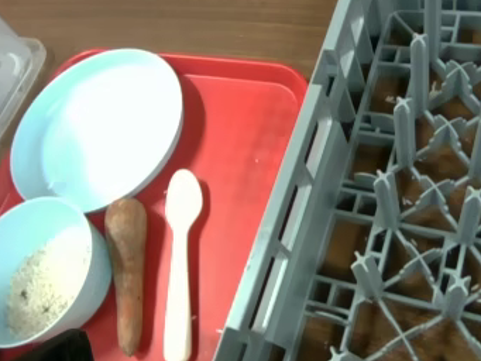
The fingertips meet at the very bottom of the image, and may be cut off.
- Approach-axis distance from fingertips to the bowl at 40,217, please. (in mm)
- 267 millimeters
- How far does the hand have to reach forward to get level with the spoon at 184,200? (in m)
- 0.277 meters
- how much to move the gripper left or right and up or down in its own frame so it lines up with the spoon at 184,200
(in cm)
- Left 10.9 centimeters / down 10.2 centimeters
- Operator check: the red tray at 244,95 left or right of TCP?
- Left
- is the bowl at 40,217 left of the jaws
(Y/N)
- Y
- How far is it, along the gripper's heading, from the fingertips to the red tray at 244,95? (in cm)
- 35.7 centimeters
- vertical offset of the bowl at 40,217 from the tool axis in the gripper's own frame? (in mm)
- Down 114 millimeters
